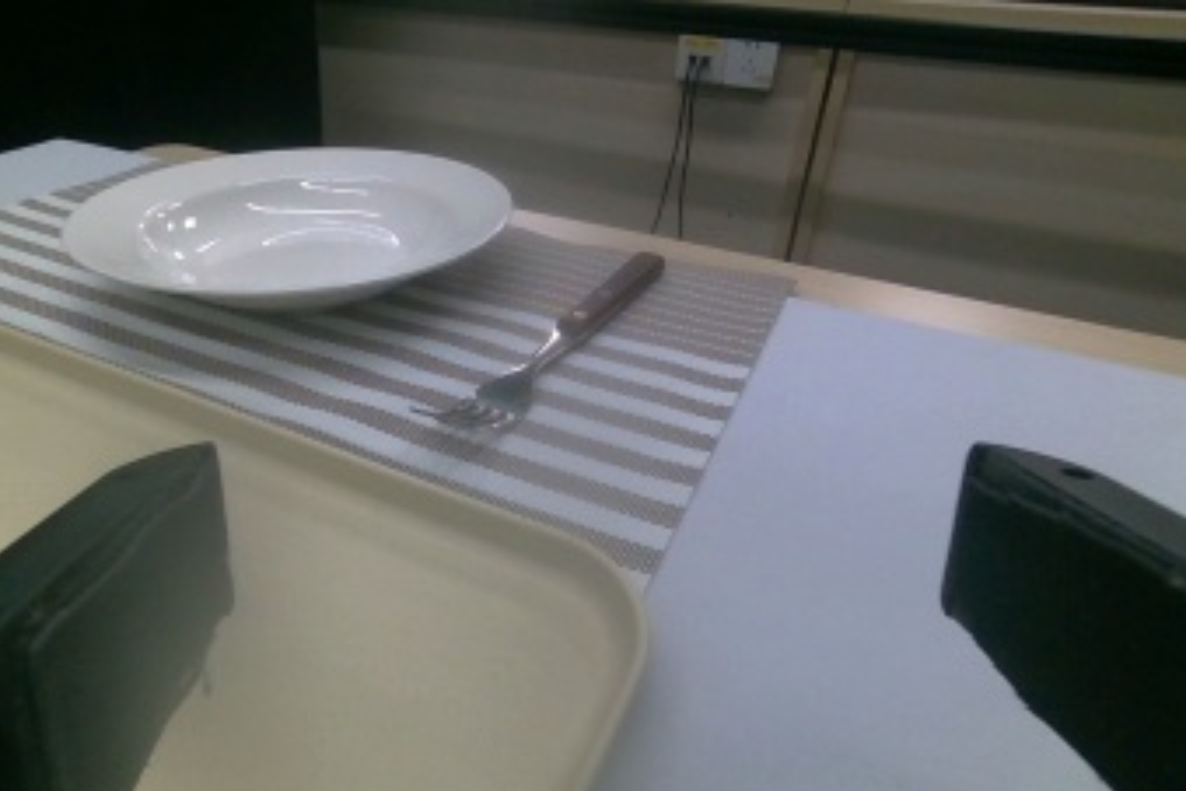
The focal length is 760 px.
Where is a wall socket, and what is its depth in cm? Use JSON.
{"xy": [743, 61], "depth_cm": 131.1}
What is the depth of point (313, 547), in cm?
21.8
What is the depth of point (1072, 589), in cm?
6.4
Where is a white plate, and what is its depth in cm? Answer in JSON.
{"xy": [292, 229], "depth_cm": 42.7}
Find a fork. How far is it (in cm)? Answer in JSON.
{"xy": [495, 407], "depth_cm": 29.0}
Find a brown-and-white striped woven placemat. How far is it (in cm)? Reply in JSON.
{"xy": [593, 467], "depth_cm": 26.0}
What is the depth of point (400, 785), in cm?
15.9
